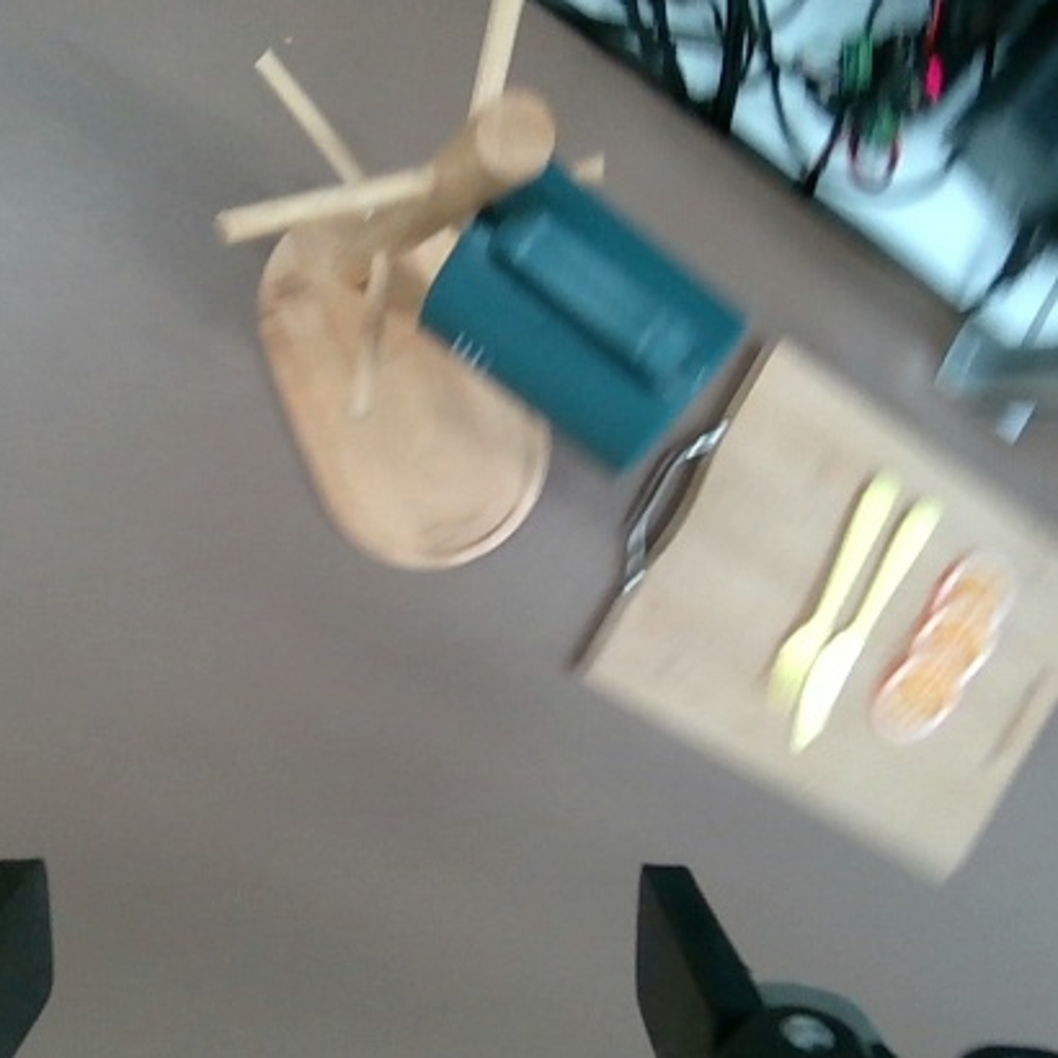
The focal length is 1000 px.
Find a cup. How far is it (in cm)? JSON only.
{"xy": [579, 347], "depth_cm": 33.1}
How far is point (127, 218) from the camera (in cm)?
53.6
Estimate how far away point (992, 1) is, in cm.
60.1
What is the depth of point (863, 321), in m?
0.642
